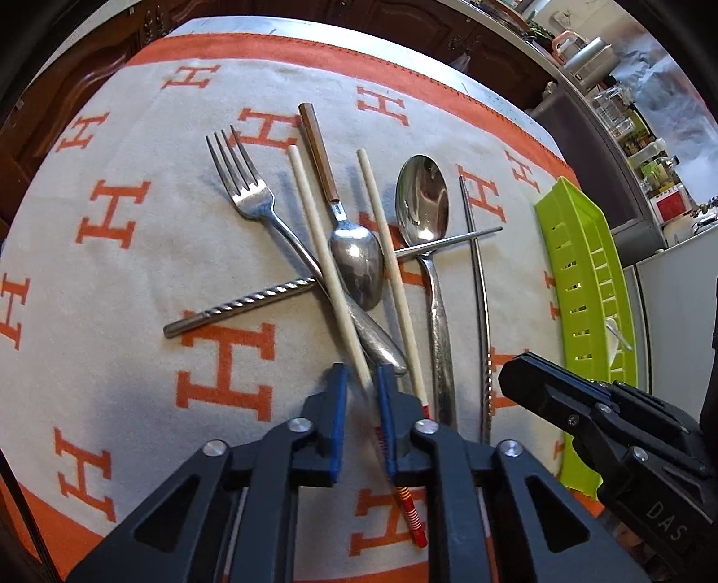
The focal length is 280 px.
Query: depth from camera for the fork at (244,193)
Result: Approximately 13.3cm.
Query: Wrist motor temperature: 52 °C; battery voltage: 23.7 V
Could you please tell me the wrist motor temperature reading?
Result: The wrist motor temperature is 52 °C.
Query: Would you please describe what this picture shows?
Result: A black robotic gripper is positioned over a table with a white and orange patterned cloth, on which a fork, spoons and chopsticks lie near a green plastic basket, with a kitchen in the background.
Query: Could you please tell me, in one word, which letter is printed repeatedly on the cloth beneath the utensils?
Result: H
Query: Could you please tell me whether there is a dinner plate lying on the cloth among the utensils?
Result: No, there is no dinner plate on the cloth.
